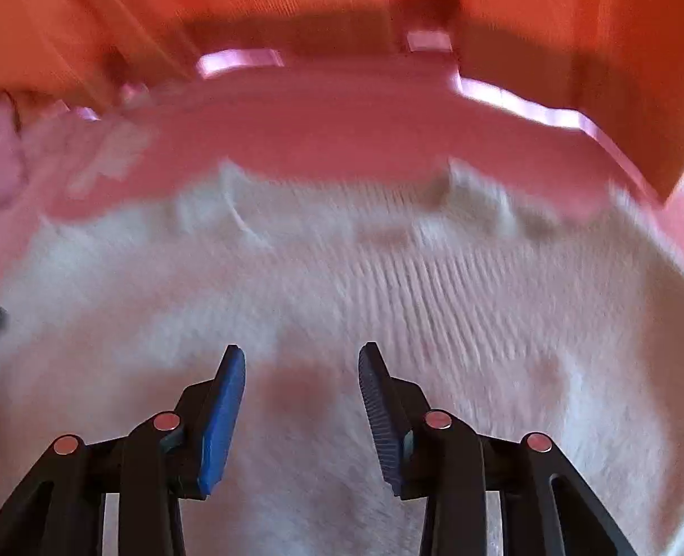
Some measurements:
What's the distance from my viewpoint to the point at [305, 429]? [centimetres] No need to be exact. 16 cm.
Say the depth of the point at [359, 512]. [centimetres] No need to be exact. 13 cm.
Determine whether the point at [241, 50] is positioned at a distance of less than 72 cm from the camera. Yes.
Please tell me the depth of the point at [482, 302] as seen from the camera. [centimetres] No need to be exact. 18 cm.
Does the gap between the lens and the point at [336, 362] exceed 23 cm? No.
